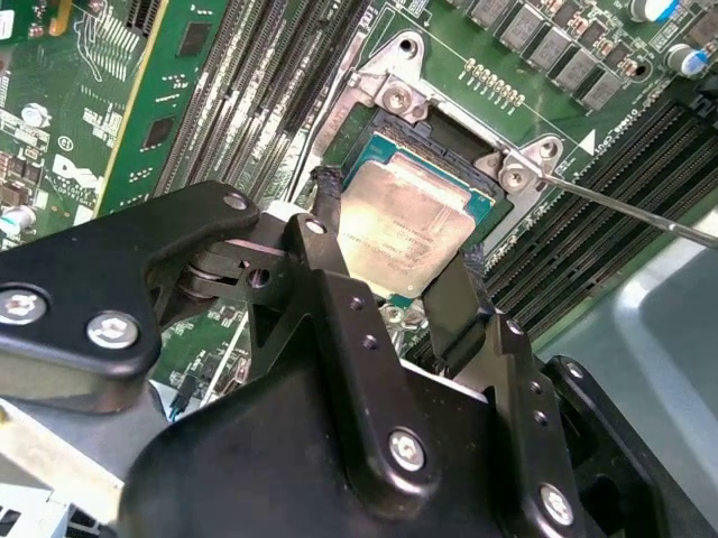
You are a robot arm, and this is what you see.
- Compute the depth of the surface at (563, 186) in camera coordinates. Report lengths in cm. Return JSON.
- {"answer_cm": 13.3}
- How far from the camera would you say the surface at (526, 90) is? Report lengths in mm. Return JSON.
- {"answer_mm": 134}
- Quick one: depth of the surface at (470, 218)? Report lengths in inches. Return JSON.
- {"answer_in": 5.6}
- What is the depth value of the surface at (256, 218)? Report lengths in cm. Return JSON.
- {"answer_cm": 10.7}
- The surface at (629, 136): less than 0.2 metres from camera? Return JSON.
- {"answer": true}
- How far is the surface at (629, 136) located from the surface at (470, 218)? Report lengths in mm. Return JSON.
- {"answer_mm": 57}
